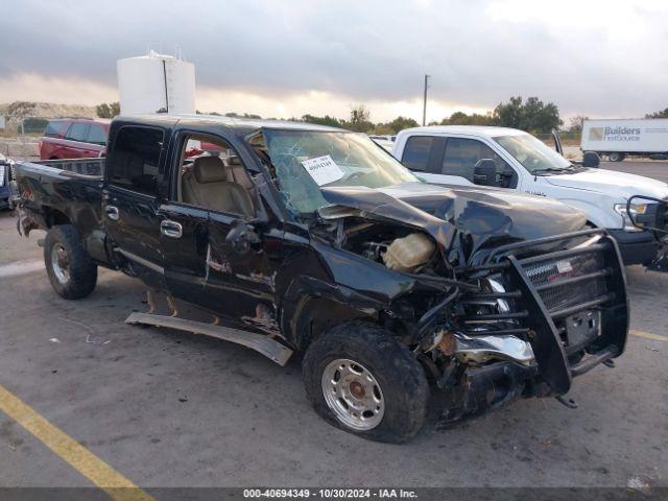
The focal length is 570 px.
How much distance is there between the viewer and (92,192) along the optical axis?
5.32 m

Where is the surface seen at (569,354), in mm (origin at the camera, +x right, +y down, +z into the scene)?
(1377, 608, 3307)

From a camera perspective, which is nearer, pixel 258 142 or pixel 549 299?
pixel 549 299

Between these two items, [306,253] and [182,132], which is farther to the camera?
[182,132]

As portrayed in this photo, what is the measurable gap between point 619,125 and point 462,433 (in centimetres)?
4017

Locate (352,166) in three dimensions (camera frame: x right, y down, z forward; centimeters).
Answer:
(14, -66, 443)

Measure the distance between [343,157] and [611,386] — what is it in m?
2.65

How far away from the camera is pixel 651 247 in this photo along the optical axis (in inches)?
235

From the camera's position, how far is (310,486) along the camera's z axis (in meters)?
2.99

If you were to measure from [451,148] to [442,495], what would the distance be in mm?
5580

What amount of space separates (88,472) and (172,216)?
194cm

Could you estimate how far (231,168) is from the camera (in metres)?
4.84

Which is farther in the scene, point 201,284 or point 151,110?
point 151,110

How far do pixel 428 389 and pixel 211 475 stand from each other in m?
1.28

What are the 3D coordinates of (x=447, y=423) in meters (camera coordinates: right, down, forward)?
(0.62, 0.94, 3.08)

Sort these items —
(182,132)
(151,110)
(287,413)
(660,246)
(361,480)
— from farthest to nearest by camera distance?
(151,110) > (660,246) > (182,132) > (287,413) > (361,480)

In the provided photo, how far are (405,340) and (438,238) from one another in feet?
2.10

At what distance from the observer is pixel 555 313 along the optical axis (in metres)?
3.26

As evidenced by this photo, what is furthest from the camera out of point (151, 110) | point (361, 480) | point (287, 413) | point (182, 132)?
point (151, 110)

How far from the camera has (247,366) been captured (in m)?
4.45

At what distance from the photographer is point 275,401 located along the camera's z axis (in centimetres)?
391

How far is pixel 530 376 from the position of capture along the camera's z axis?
310 centimetres

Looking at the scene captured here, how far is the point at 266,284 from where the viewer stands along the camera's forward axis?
12.5 ft
